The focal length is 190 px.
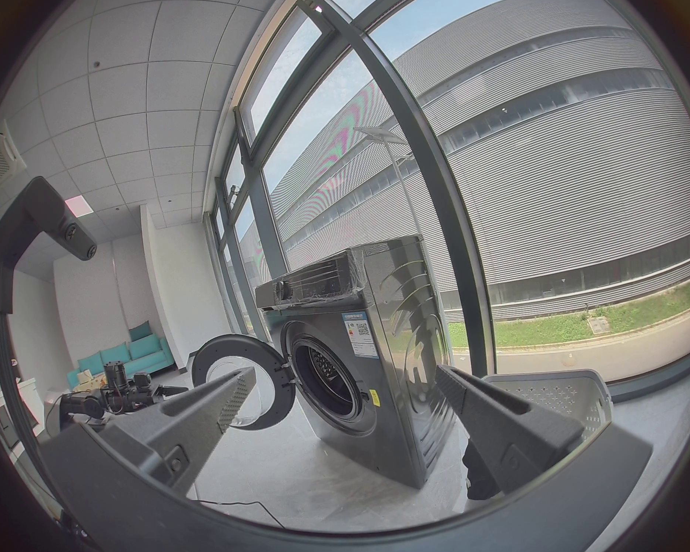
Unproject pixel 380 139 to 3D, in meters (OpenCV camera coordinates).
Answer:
(0.180, -0.695, 0.834)

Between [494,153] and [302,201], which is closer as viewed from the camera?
[494,153]

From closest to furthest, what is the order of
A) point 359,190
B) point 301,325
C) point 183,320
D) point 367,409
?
point 367,409 → point 301,325 → point 359,190 → point 183,320

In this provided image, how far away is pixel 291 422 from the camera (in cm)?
102.9

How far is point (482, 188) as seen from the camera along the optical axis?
0.628m

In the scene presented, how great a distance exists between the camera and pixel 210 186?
121.09 inches

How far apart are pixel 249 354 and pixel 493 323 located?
3.527 feet

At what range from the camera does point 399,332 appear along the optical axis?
467 mm

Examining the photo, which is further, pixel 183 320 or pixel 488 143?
pixel 183 320

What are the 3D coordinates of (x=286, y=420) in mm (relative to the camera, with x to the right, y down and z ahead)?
(-388, 956, 1058)

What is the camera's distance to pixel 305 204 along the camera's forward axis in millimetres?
1396

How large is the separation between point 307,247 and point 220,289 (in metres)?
3.950

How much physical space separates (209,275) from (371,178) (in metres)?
4.767

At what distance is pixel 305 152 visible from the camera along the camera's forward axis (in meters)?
1.269

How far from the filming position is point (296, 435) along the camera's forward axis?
912 mm

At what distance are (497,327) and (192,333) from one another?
5.254 meters

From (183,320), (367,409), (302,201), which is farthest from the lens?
(183,320)

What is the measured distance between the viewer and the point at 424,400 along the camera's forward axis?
50.7 centimetres

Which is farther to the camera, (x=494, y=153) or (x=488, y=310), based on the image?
(x=488, y=310)

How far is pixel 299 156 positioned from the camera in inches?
52.56

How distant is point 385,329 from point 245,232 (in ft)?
9.717

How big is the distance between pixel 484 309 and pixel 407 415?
1.656 ft

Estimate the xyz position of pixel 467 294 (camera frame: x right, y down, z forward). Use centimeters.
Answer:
(45.8, 7.2, 64.1)
